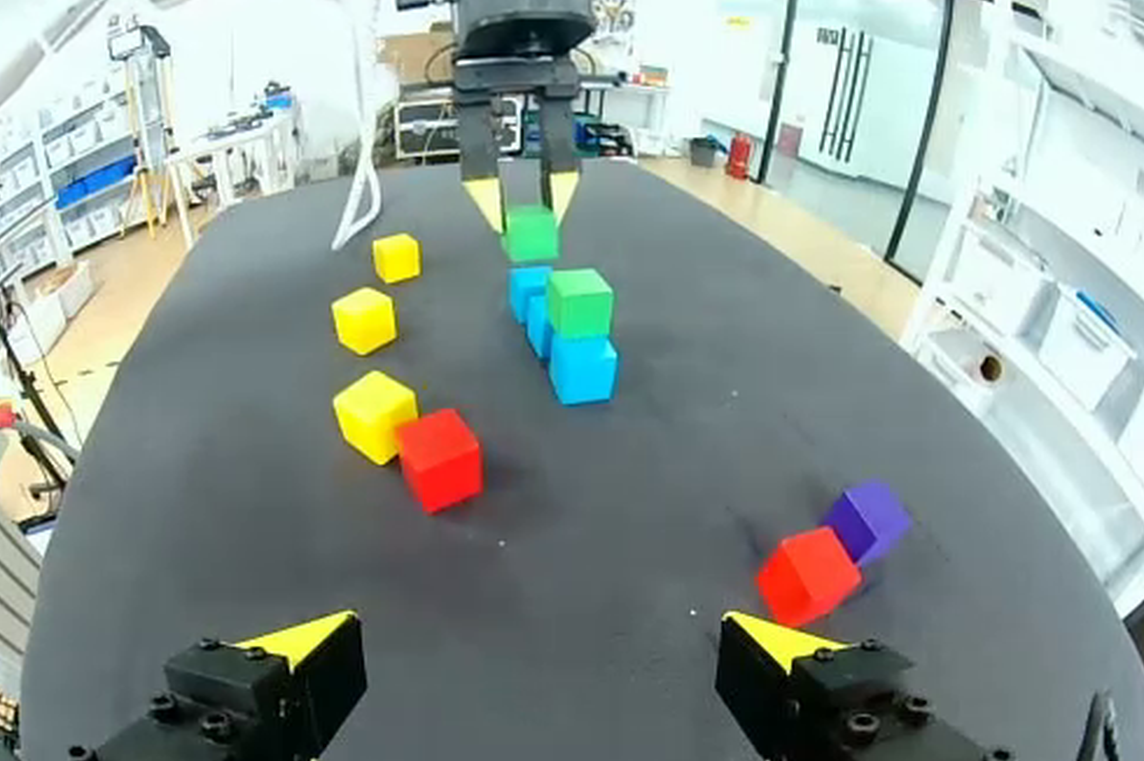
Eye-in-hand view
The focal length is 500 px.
**Which 3D move takes the red cube at (437, 447) to the yellow cube at (374, 405), stated as camera left/right, up/down and forward/back distances? [millimetres]**
left by 36mm / up by 20mm / forward by 16mm

**Is the measured width of the red cube at (437, 447) above 70mm?**
no

**Using the purple cube at (867, 517) as the anchor, say whether the green cube at (582, 299) is right or left of it in the image.**
left

